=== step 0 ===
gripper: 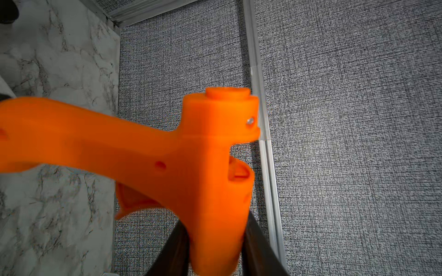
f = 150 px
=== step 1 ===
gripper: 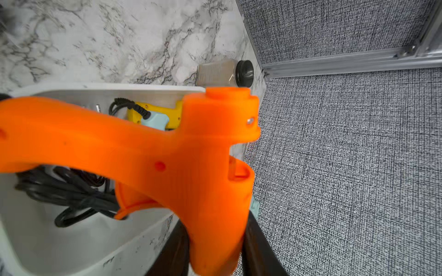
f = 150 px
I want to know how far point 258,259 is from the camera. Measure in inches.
It's 2.1 inches away.

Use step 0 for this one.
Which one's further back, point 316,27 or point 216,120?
Point 316,27, it's more distant.

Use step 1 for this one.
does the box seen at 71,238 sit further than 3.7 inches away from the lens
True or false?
True.

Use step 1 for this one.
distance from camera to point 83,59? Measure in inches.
Point 83,59 sits about 6.8 inches away.

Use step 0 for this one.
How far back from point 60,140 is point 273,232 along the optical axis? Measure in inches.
Point 273,232 is 11.4 inches farther back.

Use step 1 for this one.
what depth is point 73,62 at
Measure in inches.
Its depth is about 6.6 inches.

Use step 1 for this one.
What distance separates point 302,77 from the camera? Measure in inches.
About 22.7 inches from the camera.

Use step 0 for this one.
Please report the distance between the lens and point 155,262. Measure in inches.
Around 2.1 inches.

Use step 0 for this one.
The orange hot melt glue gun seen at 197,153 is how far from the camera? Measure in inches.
Around 2.2 inches.

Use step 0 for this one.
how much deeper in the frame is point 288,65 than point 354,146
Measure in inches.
Close to 2.4 inches.

